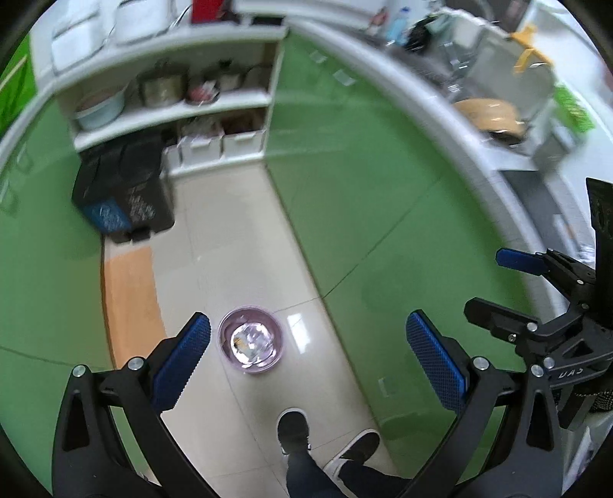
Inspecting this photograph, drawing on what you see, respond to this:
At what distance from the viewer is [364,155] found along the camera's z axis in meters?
0.479

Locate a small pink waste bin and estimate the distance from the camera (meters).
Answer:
(251, 340), 0.792 meters

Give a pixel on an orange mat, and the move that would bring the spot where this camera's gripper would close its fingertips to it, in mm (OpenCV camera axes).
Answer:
(130, 299), offset (-748, 184, 646)

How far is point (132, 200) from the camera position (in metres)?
0.705

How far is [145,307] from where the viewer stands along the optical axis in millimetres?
785

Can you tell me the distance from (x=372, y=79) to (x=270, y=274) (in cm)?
81.2

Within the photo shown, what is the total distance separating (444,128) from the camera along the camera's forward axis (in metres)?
0.272

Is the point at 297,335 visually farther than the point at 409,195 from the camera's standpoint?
Yes

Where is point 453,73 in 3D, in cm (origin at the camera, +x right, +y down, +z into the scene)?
(47.9, -56.7, 48.9)

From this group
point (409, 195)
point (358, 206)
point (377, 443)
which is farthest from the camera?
point (377, 443)

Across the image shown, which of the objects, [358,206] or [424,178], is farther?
[358,206]

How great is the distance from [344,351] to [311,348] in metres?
0.136

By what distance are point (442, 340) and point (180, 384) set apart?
107 mm

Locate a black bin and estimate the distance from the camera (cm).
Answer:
[127,199], 68.0 cm

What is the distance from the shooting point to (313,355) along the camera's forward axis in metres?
0.861

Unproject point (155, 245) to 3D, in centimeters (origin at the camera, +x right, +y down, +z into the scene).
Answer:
(-68.8, -1.0, 91.6)

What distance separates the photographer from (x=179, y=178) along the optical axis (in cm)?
107.1

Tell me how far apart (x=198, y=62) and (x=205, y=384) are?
139.6 centimetres

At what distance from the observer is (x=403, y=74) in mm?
343

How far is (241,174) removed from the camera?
1202 mm
